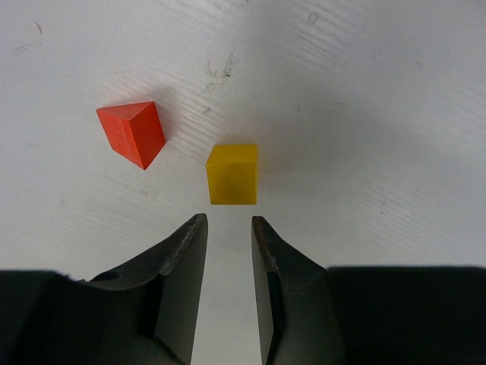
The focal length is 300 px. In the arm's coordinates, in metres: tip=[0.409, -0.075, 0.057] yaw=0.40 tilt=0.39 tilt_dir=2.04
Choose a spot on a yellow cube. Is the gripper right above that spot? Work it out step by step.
Yellow cube: pixel (232, 174)
Going straight down, the gripper lands at: (232, 186)
Error right in the picture ≈ 0.002 m
Error up in the picture ≈ 0.022 m
Picture right, in the arm's axes = (cos(yaw), sin(yaw)) = (cos(0.40), sin(0.40)) = (0.921, 0.389)
Picture up, in the arm's axes = (-sin(yaw), cos(yaw)) = (-0.389, 0.921)
Move = error right · picture right + error up · picture up = 0.002 · (0.921, 0.389) + 0.022 · (-0.389, 0.921) = (-0.007, 0.021) m
New position = tip + move = (0.409, -0.075) + (-0.007, 0.021) = (0.402, -0.054) m
Length of the move = √((-0.007)² + 0.021²) = 0.022 m
Lined up (within 0.02 m)? 0.022 ≥ 0.02, so no
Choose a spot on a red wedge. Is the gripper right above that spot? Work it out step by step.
Red wedge: pixel (133, 133)
Going straight down, the gripper lands at: (232, 186)
Error right in the picture ≈ -0.043 m
Error up in the picture ≈ 0.044 m
Picture right, in the arm's axes = (cos(yaw), sin(yaw)) = (cos(0.40), sin(0.40)) = (0.921, 0.389)
Picture up, in the arm's axes = (-sin(yaw), cos(yaw)) = (-0.389, 0.921)
Move = error right · picture right + error up · picture up = -0.043 · (0.921, 0.389) + 0.044 · (-0.389, 0.921) = (-0.057, 0.024) m
New position = tip + move = (0.409, -0.075) + (-0.057, 0.024) = (0.352, -0.051) m
Length of the move = √((-0.057)² + 0.024²) = 0.062 m
Lined up (within 0.02 m)? 0.062 ≥ 0.02, so no
